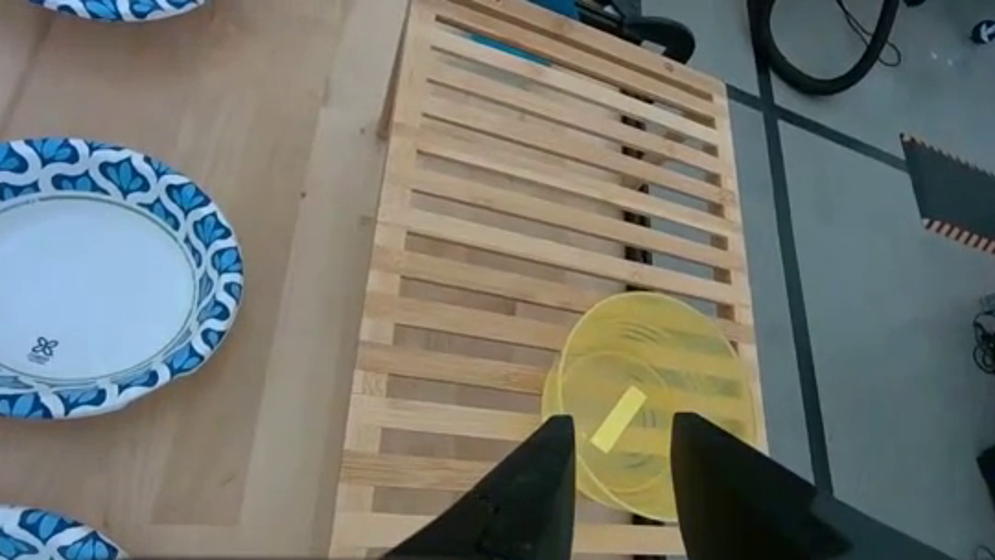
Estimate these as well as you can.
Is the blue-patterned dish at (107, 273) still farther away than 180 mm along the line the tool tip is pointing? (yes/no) Yes.
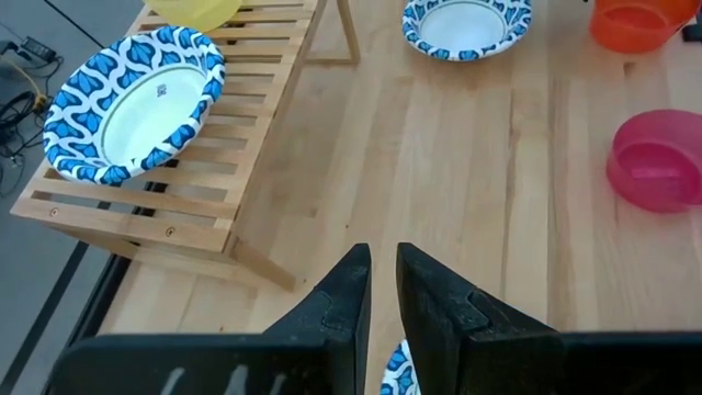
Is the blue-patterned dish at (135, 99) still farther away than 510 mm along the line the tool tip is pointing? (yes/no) No.
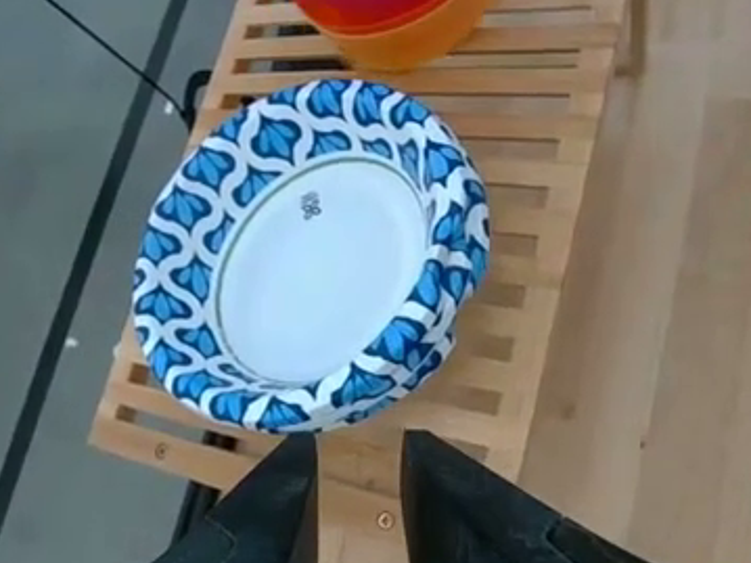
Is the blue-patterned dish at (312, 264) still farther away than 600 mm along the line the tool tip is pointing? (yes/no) No.
